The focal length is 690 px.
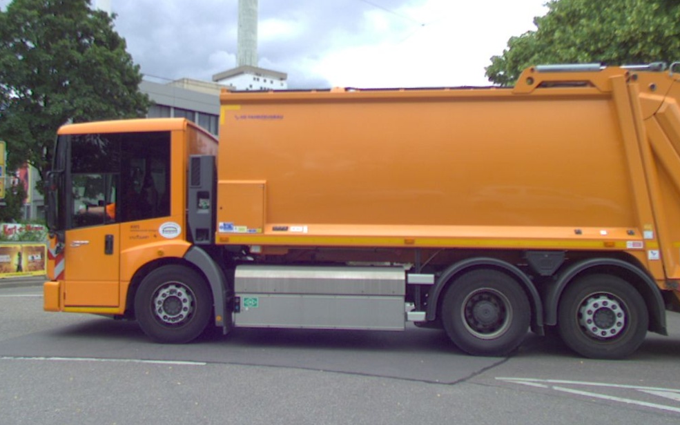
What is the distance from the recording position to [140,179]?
1087cm

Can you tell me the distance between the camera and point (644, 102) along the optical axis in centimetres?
837

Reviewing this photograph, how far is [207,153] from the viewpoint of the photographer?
28.3 ft

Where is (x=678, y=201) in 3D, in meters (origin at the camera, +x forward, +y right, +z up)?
(8.19, 3.78, 0.13)

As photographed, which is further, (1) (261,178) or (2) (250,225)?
(1) (261,178)

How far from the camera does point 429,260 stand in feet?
28.4

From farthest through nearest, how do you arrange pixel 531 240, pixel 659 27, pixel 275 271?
1. pixel 659 27
2. pixel 275 271
3. pixel 531 240

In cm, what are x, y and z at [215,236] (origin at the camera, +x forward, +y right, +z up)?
(858, -159, -30)

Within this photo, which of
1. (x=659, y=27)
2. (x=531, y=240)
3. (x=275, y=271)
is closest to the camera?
(x=531, y=240)

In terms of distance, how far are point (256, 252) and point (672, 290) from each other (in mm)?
5029

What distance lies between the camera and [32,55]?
23269 mm

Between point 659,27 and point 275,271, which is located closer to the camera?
point 275,271

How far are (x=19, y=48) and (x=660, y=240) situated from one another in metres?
25.1

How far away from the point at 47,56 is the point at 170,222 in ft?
64.0

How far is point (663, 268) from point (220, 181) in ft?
17.7

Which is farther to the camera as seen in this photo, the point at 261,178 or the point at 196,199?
the point at 261,178

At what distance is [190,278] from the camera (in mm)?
8508

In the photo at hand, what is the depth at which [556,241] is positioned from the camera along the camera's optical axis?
27.1ft

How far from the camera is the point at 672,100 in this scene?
822 cm

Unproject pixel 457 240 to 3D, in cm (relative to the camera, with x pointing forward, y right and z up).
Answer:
(830, 135, -32)

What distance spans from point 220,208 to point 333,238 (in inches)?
59.7

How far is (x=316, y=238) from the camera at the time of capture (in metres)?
8.43

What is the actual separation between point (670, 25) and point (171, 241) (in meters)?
12.1
